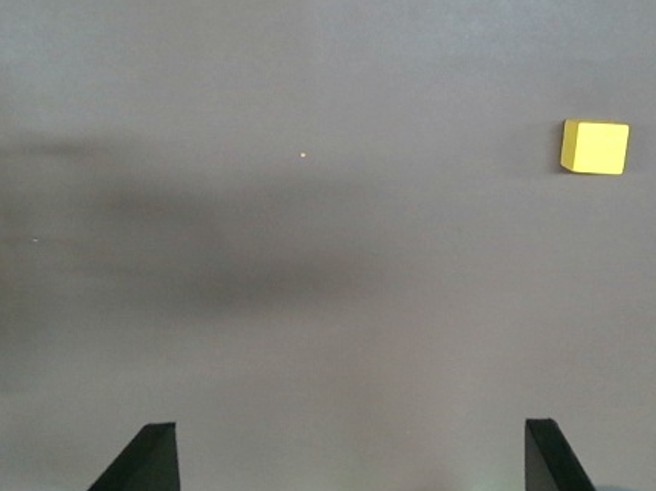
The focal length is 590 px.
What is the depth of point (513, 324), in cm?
66.6
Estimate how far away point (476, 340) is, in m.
0.671
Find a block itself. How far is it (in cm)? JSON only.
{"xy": [595, 145], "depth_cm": 57.3}
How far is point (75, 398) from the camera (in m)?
0.697
